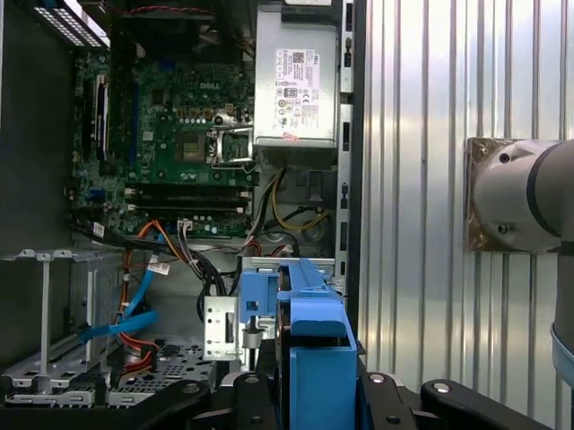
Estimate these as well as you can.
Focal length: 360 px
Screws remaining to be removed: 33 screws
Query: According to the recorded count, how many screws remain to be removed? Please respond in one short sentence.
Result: There are 33 screws remaining to be removed.
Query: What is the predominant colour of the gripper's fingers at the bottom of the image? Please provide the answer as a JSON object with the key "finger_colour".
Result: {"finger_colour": "blue"}
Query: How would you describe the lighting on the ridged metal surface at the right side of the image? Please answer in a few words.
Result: Bright, with reflective highlights
Query: Work out how far the spot located at x=315, y=358 is from the camera's viewpoint. In inches, please. Roughly is fine.
Result: It's 4 inches away.
Query: Guess how far pixel x=42, y=152 is from the lens. In inches, please. Roughly is fine.
Result: About 16 inches from the camera.
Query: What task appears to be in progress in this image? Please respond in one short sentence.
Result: A robot appears to be working on the internal components of an opened desktop computer.
